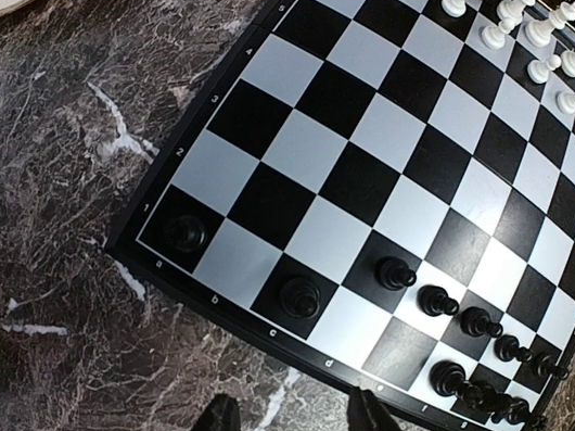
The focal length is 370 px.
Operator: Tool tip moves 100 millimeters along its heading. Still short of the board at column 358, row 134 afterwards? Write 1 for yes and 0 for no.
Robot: 1
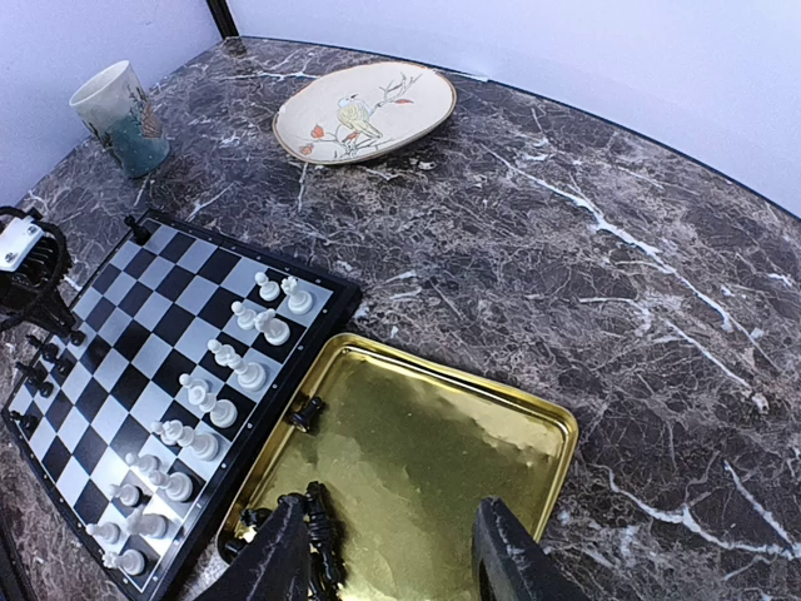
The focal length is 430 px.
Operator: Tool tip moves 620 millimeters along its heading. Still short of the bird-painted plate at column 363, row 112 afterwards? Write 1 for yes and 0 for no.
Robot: 0
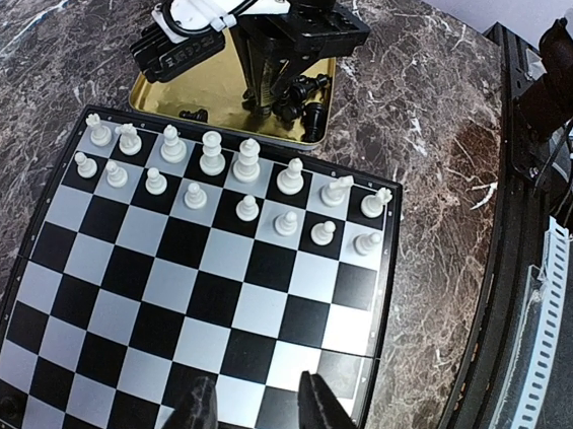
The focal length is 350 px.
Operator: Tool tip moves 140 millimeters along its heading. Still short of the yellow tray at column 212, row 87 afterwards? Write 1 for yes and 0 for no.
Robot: 1
